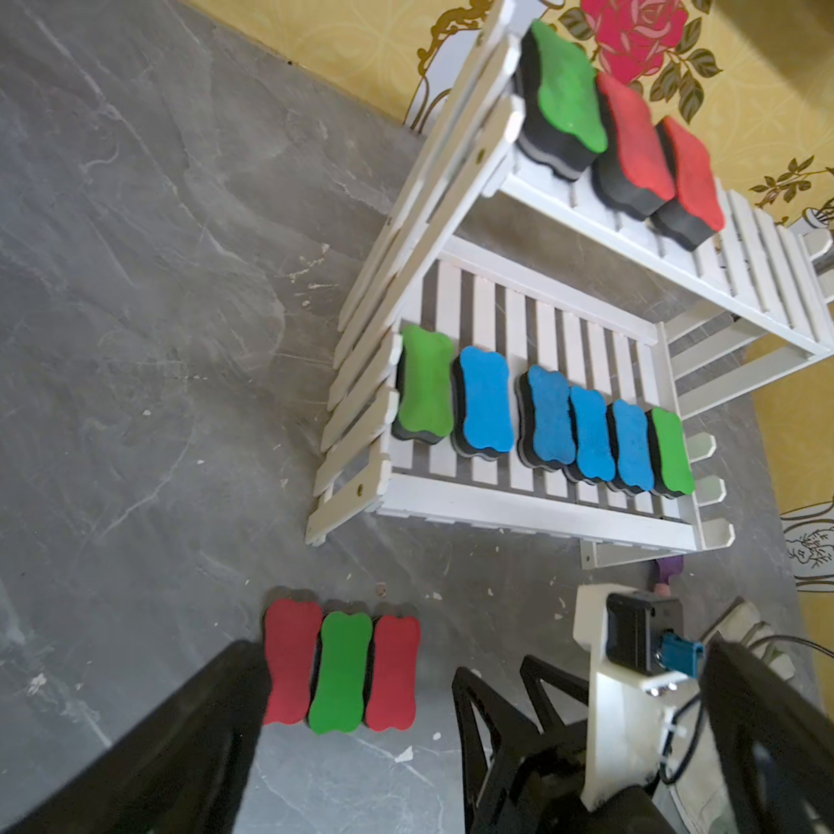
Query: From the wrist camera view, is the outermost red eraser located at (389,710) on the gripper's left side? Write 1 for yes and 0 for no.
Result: 1
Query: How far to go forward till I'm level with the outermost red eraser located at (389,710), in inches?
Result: about 5.8 in
